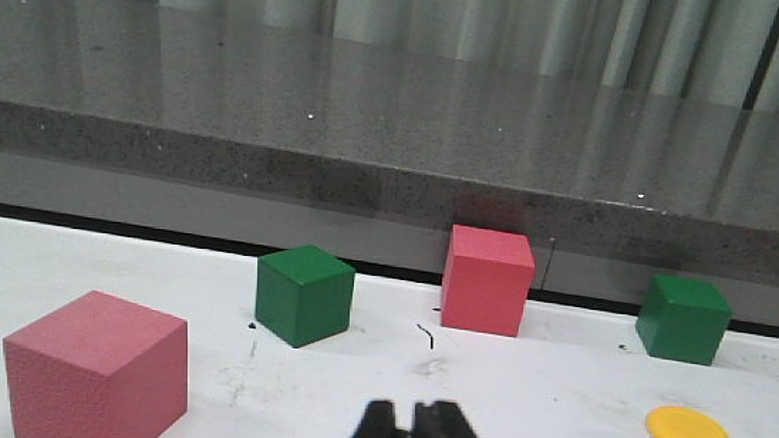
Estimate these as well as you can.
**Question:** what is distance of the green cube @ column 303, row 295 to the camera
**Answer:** Roughly 449 millimetres

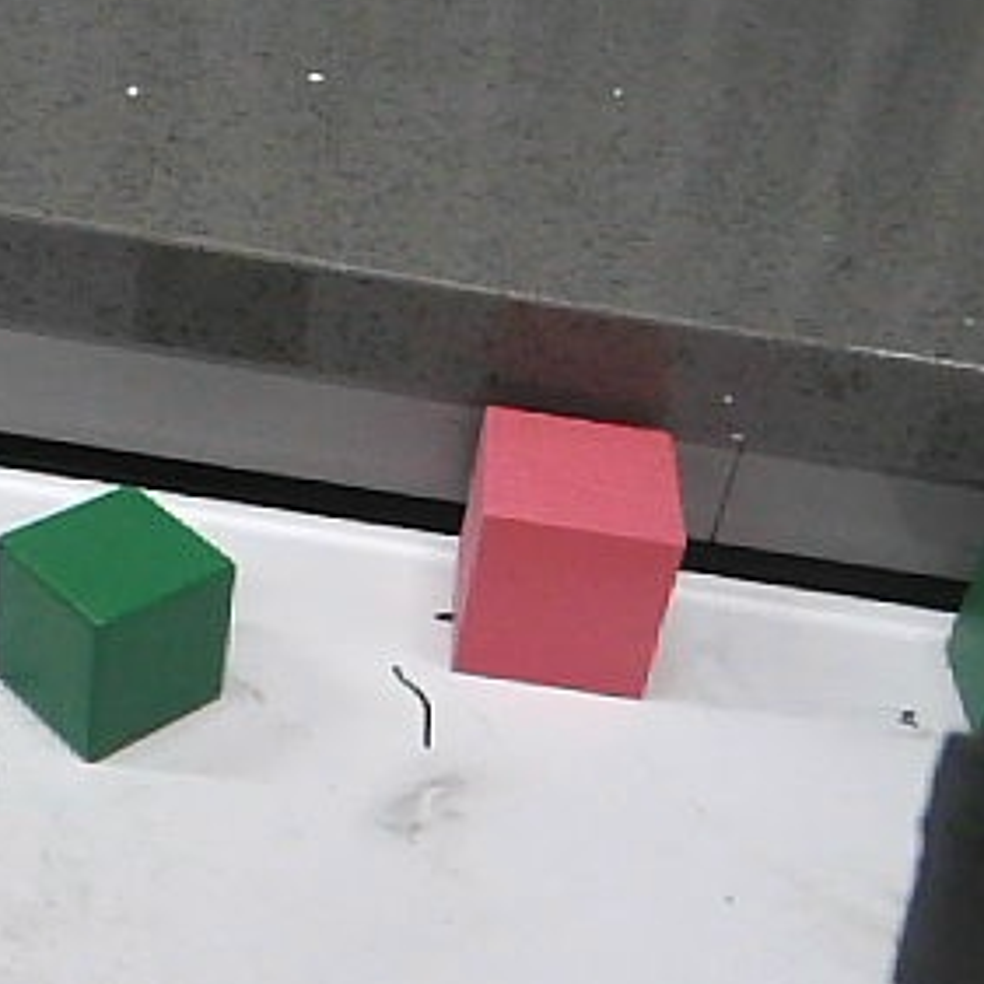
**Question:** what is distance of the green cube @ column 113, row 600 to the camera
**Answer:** Roughly 452 millimetres

